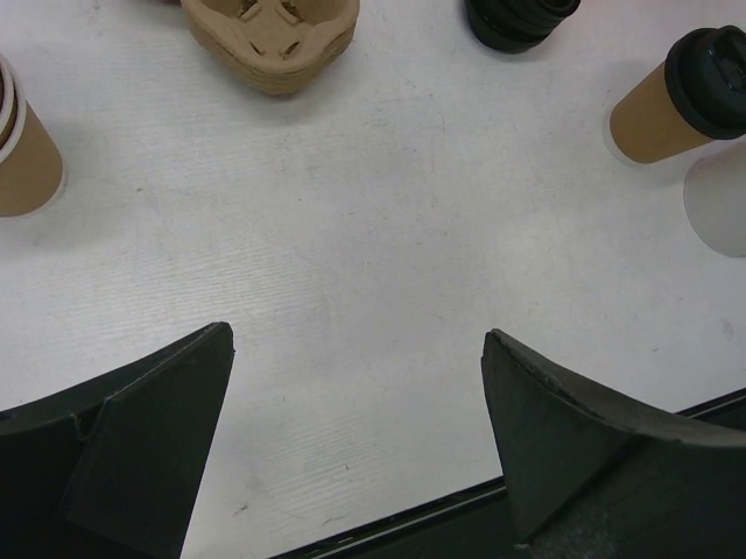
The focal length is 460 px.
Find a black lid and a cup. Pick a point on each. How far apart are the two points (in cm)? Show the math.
Black lid: pixel (705, 64), depth ~ 32.6 cm
Cup: pixel (688, 105), depth ~ 33.5 cm
Offset in the image plane ~ 2.6 cm
Depth offset = 33.5 - 32.6 = 0.9 cm
Distance = sqrt(offset in the image plane**2 + depth offset**2) = sqrt(2.6**2 + 0.9**2) = 2.8 cm
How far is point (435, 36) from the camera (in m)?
0.402
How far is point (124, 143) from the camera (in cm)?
32.7
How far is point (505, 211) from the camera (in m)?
0.390
